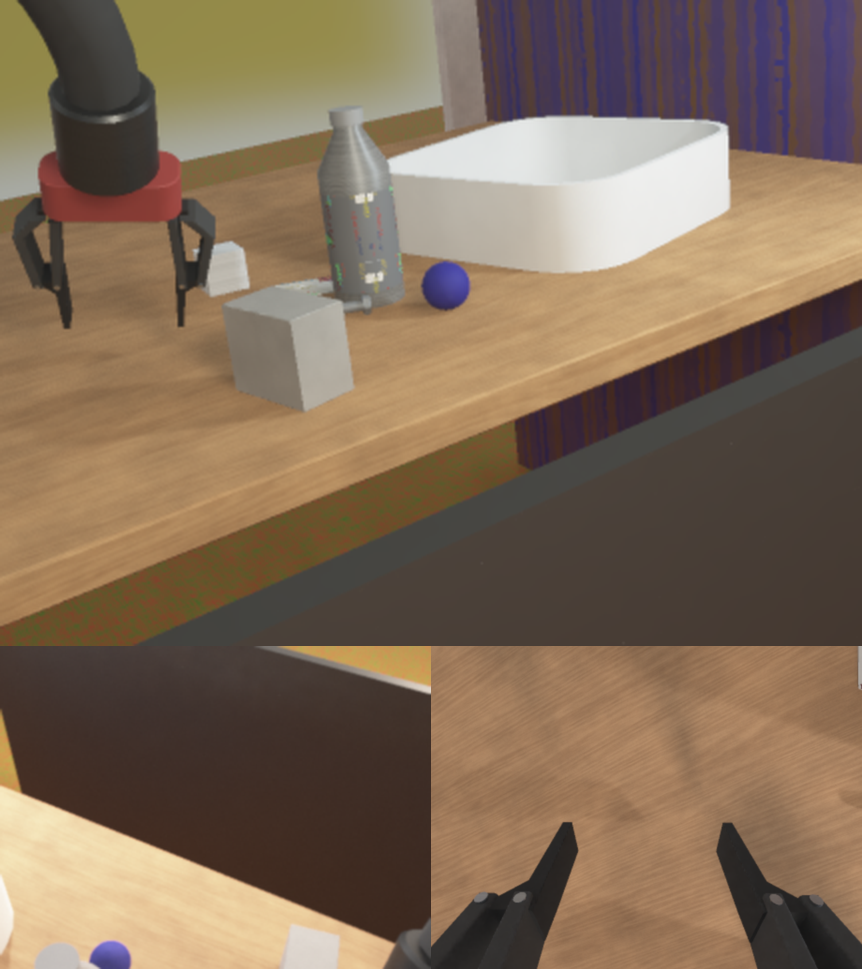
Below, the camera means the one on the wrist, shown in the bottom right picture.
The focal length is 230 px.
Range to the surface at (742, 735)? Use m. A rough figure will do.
0.16 metres.
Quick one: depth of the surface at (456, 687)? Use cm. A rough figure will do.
19 centimetres.
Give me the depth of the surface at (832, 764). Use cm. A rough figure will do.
15 centimetres.
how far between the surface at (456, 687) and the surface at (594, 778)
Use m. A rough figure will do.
0.14 metres.
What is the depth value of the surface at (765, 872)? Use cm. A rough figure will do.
16 centimetres.
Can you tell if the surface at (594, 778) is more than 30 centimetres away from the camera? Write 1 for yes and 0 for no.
0
